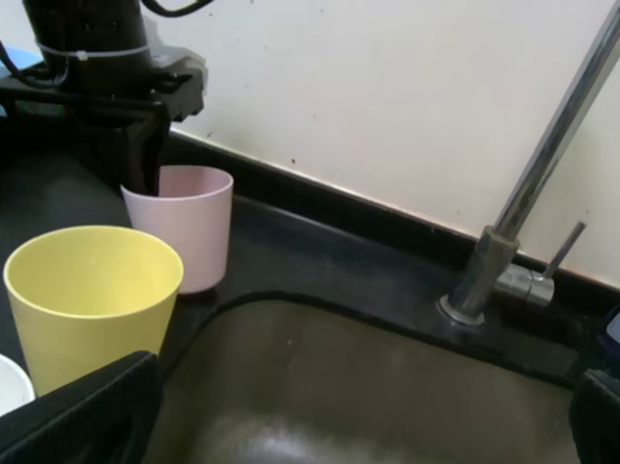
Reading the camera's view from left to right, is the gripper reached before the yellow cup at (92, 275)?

No.

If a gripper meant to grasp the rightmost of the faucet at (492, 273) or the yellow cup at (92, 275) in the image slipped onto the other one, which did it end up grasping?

The yellow cup.

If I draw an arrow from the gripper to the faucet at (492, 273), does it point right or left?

Right.

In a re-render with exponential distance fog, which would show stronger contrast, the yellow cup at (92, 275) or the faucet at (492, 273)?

The yellow cup.

